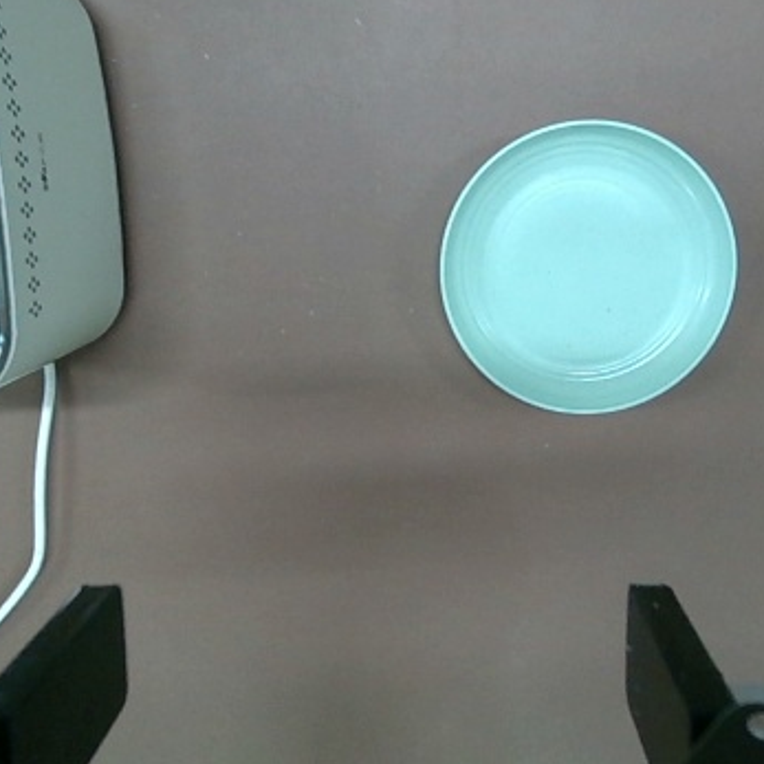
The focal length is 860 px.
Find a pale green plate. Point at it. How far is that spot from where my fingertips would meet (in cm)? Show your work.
Where the fingertips would meet: at (378, 602), depth ≈ 16.4 cm
Pale green plate: at (588, 254), depth ≈ 59.0 cm
Ahead = object depth - fingertip depth = 59.0 - 16.4 = 42.6 cm
Right of the fingertips ≈ 11.8 cm
Down from the fingertips ≈ -8.0 cm
Total distance = √(ahead² + right² + down²) = √(42.6² + 11.8² + (-8.0)²) = 44.9 cm
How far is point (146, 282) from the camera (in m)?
0.601
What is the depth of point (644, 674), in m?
0.138
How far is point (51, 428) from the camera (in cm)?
61.4
